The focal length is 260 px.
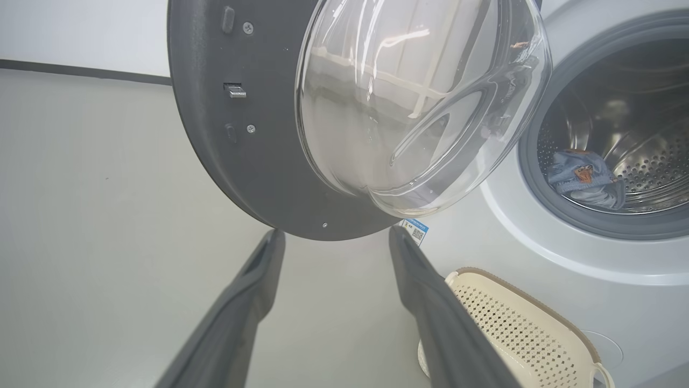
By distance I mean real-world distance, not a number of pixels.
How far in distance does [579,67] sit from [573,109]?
12.49 inches

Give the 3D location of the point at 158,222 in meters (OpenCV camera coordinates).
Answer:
(-0.458, 0.088, 0.637)

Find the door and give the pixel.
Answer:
[323, 118]

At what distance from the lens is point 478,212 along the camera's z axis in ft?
1.809

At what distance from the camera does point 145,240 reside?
591 mm

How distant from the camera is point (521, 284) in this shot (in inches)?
21.57

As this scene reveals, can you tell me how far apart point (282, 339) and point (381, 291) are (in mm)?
243

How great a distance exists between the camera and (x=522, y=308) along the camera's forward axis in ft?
1.735

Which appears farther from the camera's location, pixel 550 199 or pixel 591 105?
pixel 591 105

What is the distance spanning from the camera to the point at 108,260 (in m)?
0.535

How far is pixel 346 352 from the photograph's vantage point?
1.625ft

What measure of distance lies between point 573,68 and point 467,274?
1.359ft

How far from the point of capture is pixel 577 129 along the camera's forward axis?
649mm

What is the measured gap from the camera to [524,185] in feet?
1.630

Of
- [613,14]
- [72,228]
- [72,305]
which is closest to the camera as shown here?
[613,14]

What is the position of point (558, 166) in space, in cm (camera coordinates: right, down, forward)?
(42.3, -4.0, 51.3)

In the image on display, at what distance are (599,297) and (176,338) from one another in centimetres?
76.3

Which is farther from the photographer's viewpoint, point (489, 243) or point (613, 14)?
point (489, 243)
